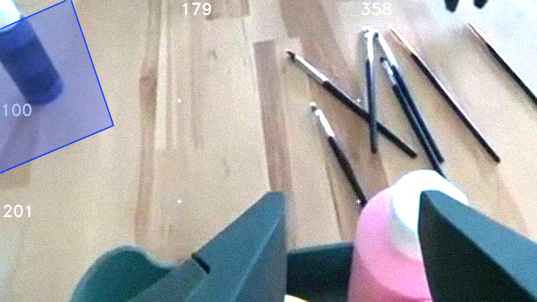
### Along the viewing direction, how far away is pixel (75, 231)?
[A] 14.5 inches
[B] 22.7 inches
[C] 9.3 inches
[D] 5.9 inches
[A]

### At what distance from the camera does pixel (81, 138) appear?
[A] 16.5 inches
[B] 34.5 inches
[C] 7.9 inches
[A]

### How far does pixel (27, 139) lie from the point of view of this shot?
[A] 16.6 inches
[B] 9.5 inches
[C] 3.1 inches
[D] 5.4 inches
[A]

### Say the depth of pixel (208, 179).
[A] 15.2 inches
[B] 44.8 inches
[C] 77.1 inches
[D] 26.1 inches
[A]

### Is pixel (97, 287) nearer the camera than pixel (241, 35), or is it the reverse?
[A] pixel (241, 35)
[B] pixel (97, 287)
[B]

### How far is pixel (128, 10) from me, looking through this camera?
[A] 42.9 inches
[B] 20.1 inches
[B]

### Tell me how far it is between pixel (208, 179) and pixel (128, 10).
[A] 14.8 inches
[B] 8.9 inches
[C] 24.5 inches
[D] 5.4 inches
[B]

